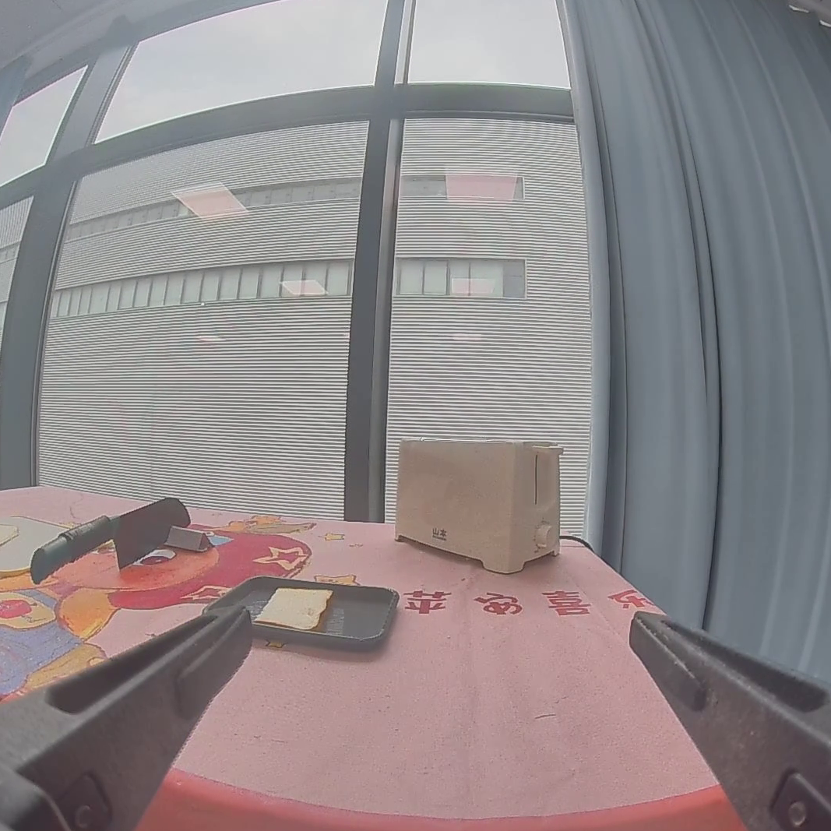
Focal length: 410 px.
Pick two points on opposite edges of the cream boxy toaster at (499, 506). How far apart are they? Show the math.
Real size ~ 23.7 cm
Opposite edges: (397, 503), (558, 508)
Size in pixels = sqrt((558 - 397)**2 + (508 - 503)**2) = 161 px
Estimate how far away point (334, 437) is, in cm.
115.2
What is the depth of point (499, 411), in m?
1.074
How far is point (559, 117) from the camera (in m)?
1.073
